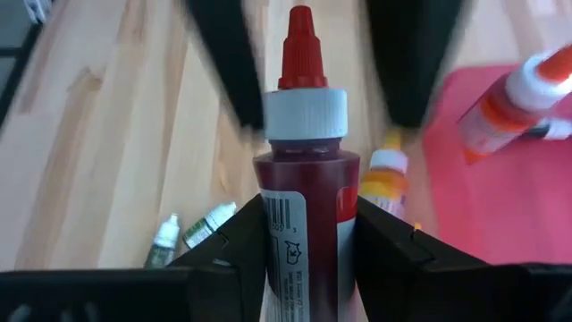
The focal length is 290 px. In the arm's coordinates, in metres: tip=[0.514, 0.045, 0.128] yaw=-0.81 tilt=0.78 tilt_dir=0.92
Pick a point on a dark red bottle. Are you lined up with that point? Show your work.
Dark red bottle: at (304, 201)
Where the gripper would land if it went straight down: (313, 209)
Error right in the picture ≈ 0.000 m
Error up in the picture ≈ -0.006 m, after correcting for the viewing angle (in raw pixels, the point is above the landing spot)
Picture right, in the arm's axes = (cos(yaw), sin(yaw)) = (cos(-0.81), sin(-0.81)) = (0.689, -0.724)
Picture up, in the arm's axes = (-sin(yaw), cos(yaw)) = (0.724, 0.689)
Move = error right × picture right + error up × picture up = 0.000 × (0.689, -0.724) + (-0.006) × (0.724, 0.689) = (-0.004, -0.004) m
Goal = tip + move = (0.514, 0.045) + (-0.004, -0.004) = (0.510, 0.041) m
Distance to move = √((-0.004)² + (-0.004)²) = 0.006 m
Lined up (within 0.02 m)? 0.006 < 0.02, so yes
